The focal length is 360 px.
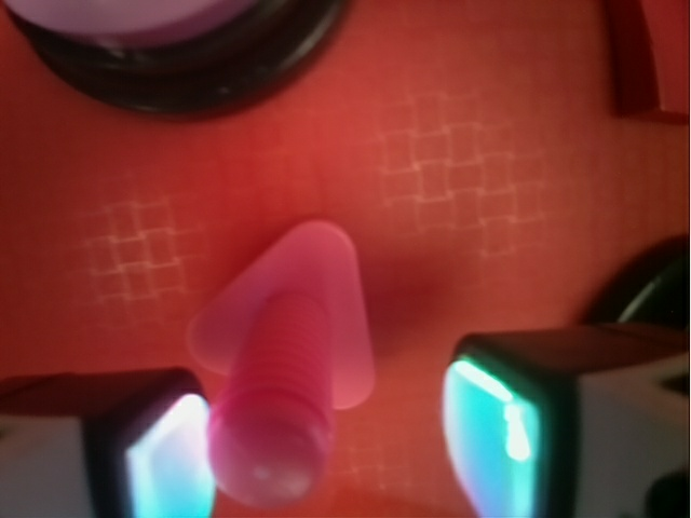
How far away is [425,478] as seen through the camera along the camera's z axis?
108 mm

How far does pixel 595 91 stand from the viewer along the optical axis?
0.282ft

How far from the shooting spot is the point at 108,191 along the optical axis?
3.50 inches

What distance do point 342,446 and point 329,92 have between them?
98 millimetres

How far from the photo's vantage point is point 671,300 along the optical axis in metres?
0.085

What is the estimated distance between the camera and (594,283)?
9.6cm

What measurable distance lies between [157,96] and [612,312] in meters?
0.126

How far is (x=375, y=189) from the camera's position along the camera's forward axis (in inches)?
3.55

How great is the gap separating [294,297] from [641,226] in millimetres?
99

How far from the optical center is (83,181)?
8.8 cm

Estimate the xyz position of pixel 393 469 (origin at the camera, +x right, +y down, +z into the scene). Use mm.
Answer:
(20, 63, 107)

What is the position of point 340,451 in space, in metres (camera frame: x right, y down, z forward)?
(0.004, 0.056, 0.105)

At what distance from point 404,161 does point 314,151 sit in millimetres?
23

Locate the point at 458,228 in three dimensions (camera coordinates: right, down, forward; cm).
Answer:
(3.4, -0.9, 9.2)

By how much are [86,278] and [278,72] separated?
2.88 inches

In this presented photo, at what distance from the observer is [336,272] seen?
9.3cm

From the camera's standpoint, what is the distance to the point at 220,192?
0.090m
